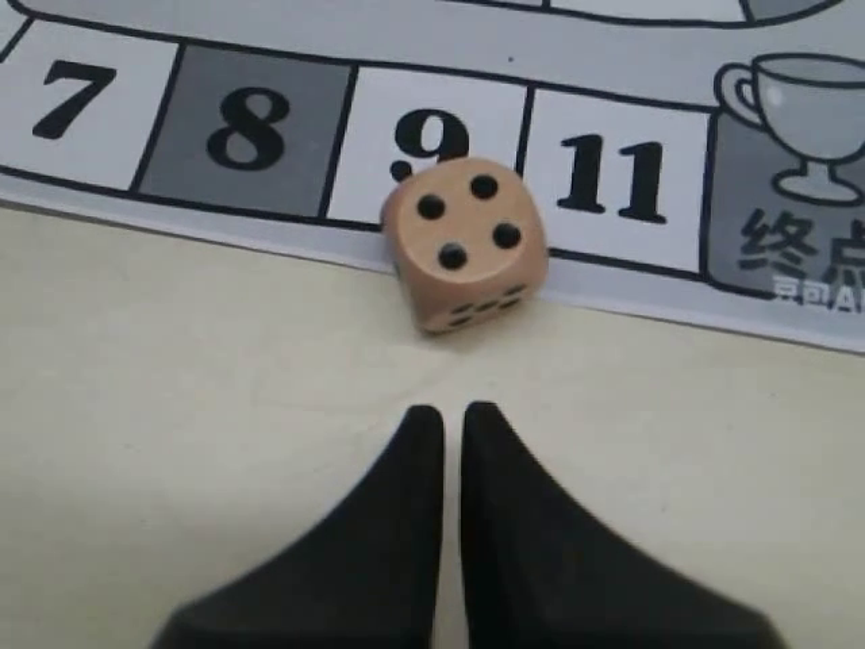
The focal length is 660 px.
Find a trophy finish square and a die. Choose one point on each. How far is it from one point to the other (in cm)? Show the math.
Trophy finish square: at (798, 189), depth ~ 16.4 cm
Die: at (462, 244), depth ~ 13.0 cm
Difference in the image plane ~ 8.5 cm
Depth difference = 16.4 - 13.0 = 3.4 cm
Distance = sqrt(difference in the image plane**2 + depth difference**2) = sqrt(8.5**2 + 3.4**2) = 9.2 cm
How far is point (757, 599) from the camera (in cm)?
13.5
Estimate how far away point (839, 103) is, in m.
0.172
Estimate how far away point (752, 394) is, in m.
0.148
